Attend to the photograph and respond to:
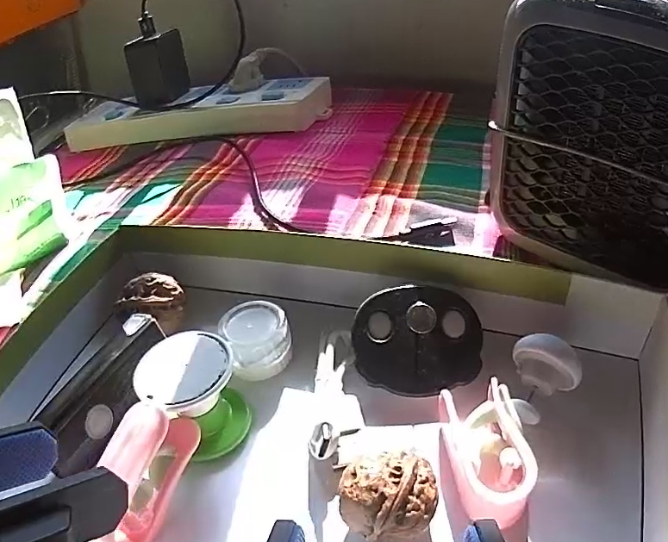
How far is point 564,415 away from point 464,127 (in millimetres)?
282

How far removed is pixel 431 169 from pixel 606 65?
16.7 centimetres

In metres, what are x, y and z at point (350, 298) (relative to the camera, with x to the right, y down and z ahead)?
(0.007, 0.011, 0.218)

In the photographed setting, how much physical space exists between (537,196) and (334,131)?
0.713ft

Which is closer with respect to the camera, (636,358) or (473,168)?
(636,358)

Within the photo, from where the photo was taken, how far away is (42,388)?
200 millimetres

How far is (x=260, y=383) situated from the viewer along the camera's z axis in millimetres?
195

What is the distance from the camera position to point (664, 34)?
6.04 inches

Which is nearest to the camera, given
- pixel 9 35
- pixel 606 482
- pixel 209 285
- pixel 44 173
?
pixel 606 482

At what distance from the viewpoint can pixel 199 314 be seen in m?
0.232

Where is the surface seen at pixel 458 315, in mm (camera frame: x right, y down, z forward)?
(44, 15, 184)

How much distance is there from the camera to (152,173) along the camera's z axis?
385 mm

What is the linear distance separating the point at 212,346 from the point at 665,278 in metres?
0.179

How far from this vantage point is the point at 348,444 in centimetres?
16.4

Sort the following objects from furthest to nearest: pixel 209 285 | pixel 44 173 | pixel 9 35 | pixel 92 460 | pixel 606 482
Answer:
pixel 9 35, pixel 44 173, pixel 209 285, pixel 92 460, pixel 606 482

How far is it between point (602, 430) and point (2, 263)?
1.080ft

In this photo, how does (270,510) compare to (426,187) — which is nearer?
(270,510)

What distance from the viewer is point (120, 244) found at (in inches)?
9.49

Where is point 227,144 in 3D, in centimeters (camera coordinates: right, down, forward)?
(-8.3, -10.1, 40.2)

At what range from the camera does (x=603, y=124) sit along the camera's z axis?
0.184m

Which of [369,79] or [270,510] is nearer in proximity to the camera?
[270,510]

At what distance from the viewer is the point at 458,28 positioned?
1.593 ft

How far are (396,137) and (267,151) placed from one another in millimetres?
93
